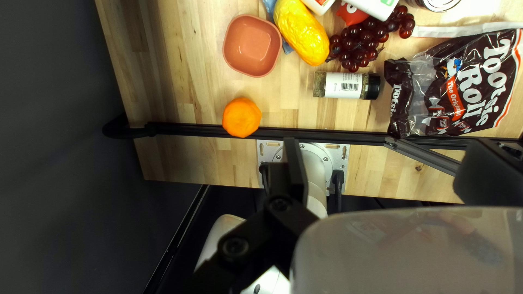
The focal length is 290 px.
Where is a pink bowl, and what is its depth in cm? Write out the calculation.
Location: (253, 37)
Edge pixels: (242, 73), (260, 18)
Apparent span = √((260 - 242)² + (73 - 18)²) = 58 px
Actual span ≈ 9.5 cm
Distance = focal length × actual span / apparent span = 290 × 9.5 / 58 = 47.5 cm
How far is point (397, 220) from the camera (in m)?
0.076
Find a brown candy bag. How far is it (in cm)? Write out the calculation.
Location: (453, 84)
Edge pixels: (448, 39), (462, 133)
Apparent span = √((462 - 448)² + (133 - 39)²) = 95 px
Actual span ≈ 15.4 cm
Distance = focal length × actual span / apparent span = 290 × 15.4 / 95 = 47.0 cm
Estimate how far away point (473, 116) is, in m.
0.458
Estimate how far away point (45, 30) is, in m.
0.462
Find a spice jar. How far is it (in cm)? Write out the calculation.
Location: (336, 85)
Edge pixels: (313, 84), (379, 87)
Apparent span = √((379 - 313)² + (87 - 84)²) = 66 px
Actual span ≈ 10.6 cm
Distance = focal length × actual span / apparent span = 290 × 10.6 / 66 = 46.6 cm
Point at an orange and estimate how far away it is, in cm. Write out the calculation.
Location: (242, 112)
Edge pixels: (236, 136), (247, 98)
Apparent span = √((247 - 236)² + (136 - 98)²) = 40 px
Actual span ≈ 7.2 cm
Distance = focal length × actual span / apparent span = 290 × 7.2 / 40 = 52.2 cm
